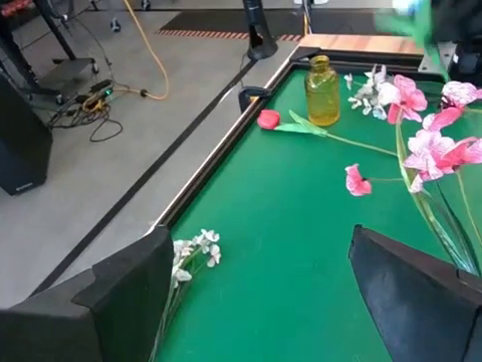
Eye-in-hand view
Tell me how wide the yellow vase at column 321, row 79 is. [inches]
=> 2.3
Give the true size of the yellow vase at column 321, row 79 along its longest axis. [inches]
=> 5.2
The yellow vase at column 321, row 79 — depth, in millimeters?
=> 595
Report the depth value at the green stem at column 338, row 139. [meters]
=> 0.617
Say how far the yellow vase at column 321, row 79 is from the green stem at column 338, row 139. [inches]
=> 4.5
